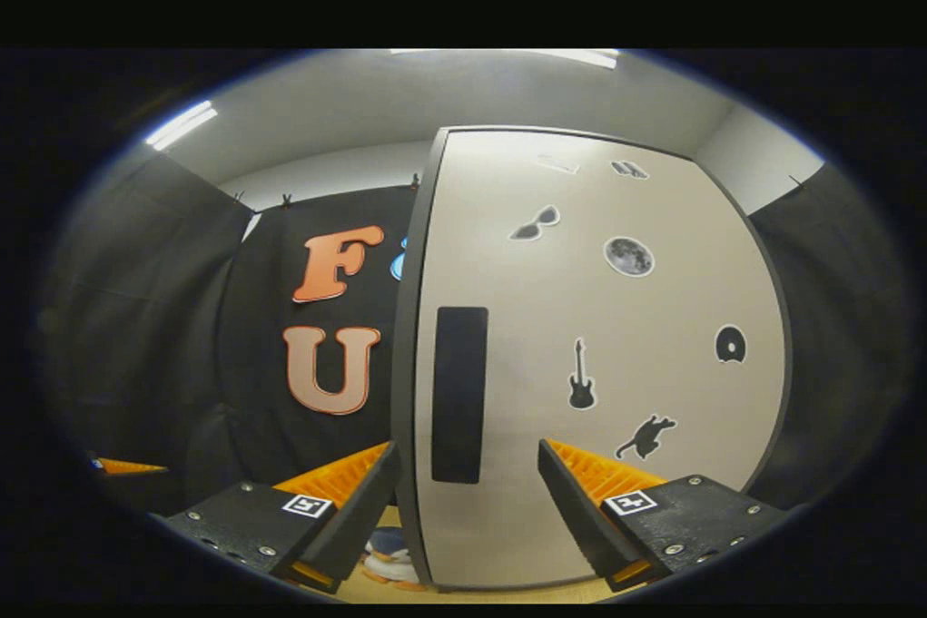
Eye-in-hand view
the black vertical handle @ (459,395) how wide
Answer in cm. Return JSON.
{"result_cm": 3.8}
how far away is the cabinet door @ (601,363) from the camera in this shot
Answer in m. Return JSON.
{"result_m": 0.202}
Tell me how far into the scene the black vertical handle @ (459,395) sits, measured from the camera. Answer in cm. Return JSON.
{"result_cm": 20.5}
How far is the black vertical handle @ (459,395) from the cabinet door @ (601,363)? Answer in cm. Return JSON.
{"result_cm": 11.0}
